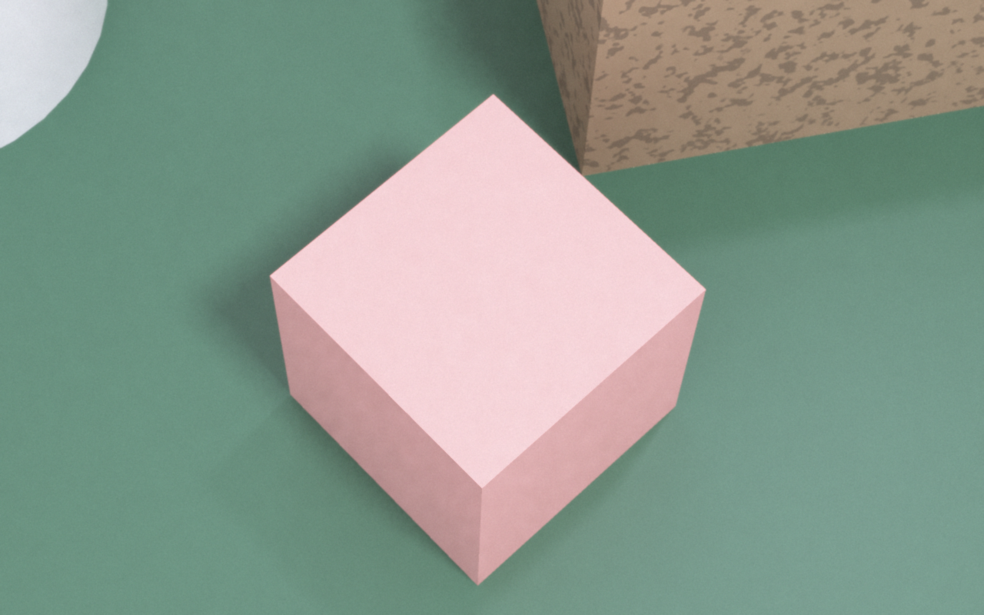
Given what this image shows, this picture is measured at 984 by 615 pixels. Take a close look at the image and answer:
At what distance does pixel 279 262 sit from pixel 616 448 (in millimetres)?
75

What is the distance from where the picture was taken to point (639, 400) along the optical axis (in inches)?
14.37

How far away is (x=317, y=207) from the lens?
1.330 ft

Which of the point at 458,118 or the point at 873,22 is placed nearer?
the point at 873,22

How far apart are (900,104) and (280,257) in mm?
124

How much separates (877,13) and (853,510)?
8.9cm

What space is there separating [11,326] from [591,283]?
0.117 meters

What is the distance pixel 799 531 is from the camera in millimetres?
380

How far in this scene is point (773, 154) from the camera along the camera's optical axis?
41.2cm

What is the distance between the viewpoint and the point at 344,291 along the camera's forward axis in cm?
34.2

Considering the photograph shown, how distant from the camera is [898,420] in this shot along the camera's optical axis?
15.32 inches

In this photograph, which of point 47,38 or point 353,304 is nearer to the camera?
point 353,304

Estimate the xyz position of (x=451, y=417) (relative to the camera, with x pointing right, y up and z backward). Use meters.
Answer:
(-0.006, -0.017, -0.333)

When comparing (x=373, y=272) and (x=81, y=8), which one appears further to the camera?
(x=81, y=8)

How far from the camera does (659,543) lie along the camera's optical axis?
378 mm

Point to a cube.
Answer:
(485,335)

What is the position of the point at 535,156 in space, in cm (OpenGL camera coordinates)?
(0.7, 2.5, -35.4)

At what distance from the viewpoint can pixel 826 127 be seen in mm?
412
